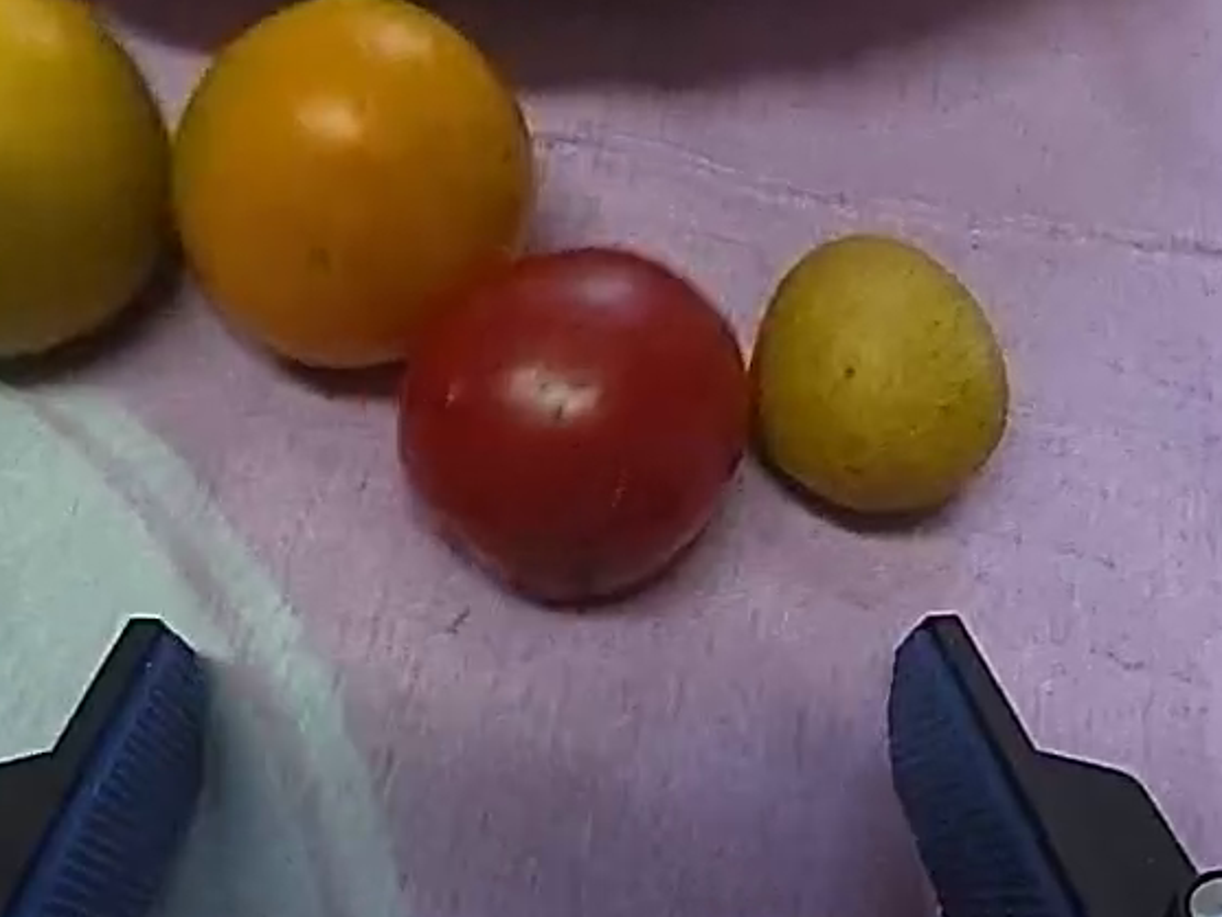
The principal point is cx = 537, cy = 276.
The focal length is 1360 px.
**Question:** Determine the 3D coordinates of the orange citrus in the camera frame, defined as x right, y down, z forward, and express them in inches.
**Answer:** (-0.7, -0.4, 4.9)

